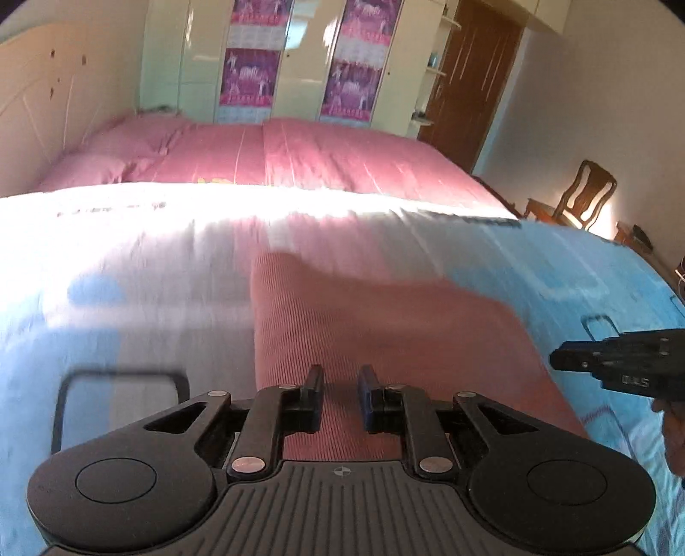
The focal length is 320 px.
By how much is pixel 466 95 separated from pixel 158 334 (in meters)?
3.302

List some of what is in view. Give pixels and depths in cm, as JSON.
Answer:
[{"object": "pink quilt", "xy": [300, 158], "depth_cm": 109.8}, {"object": "wardrobe", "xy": [300, 60], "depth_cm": 172.4}]

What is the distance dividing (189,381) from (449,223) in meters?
0.421

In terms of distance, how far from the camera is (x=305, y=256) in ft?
1.111

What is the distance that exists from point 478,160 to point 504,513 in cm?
370.4

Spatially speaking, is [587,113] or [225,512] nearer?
[225,512]

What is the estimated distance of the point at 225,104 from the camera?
70.94 inches

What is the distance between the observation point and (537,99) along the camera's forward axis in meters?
2.235

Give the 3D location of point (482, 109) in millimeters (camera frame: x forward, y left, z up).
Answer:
(2648, -1408, 1915)

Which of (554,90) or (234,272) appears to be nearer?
(234,272)

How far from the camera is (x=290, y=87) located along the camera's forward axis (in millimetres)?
1849

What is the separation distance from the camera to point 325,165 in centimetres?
107.6

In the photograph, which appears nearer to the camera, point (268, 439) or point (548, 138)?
point (268, 439)

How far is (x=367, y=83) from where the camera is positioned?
6.425ft

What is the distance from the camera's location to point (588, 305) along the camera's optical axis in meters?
0.416

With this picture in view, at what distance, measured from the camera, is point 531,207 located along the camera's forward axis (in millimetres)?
2183

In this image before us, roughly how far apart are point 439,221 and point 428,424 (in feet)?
1.429

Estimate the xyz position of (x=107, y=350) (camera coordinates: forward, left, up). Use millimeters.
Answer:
(202, 187, -42)
